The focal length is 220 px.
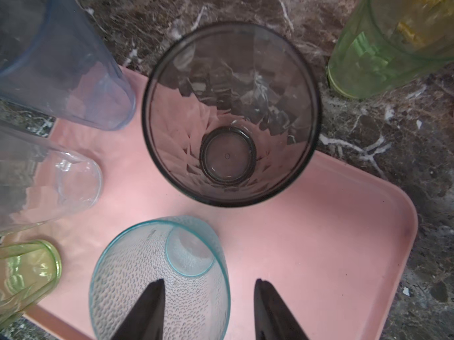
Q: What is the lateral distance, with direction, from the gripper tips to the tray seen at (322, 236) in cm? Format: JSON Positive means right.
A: {"right_cm": 11.8}
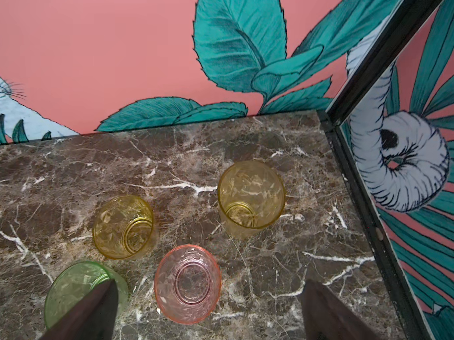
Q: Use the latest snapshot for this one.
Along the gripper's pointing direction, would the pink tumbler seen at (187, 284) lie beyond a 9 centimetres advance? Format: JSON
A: {"result": true}
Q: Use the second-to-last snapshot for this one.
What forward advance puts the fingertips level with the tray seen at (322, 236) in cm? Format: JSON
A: {"result_cm": 11.0}
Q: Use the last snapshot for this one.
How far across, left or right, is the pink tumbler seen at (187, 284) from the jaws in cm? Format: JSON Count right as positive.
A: {"right_cm": -2.9}
